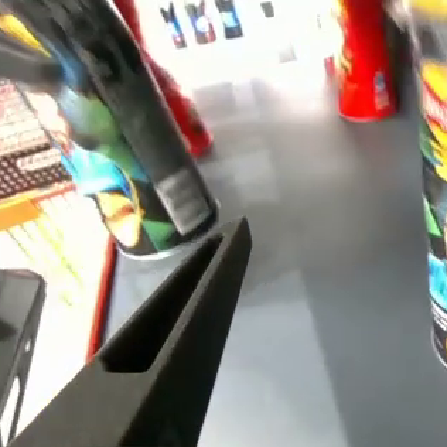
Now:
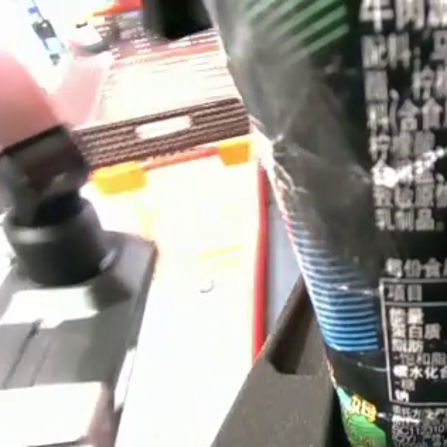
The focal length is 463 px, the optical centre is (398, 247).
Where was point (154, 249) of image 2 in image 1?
[41, 282]
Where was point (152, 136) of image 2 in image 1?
[32, 168]
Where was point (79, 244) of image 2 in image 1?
out of view
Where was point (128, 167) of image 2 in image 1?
[14, 201]
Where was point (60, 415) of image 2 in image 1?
out of view
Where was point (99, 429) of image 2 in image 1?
out of view
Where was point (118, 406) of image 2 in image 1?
out of view
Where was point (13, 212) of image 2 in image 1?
out of view
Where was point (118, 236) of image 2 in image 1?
out of view
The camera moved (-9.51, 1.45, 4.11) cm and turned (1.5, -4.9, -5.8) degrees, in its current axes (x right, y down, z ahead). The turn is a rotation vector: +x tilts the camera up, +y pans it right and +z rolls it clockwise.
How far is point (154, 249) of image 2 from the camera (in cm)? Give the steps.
Same point in image 1: (41, 282)
Lens distortion: too large to triangulate
Depth ≈ 53.3 cm
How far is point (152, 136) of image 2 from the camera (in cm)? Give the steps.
Same point in image 1: (32, 168)
Lens distortion: too large to triangulate
Depth ≈ 66.3 cm
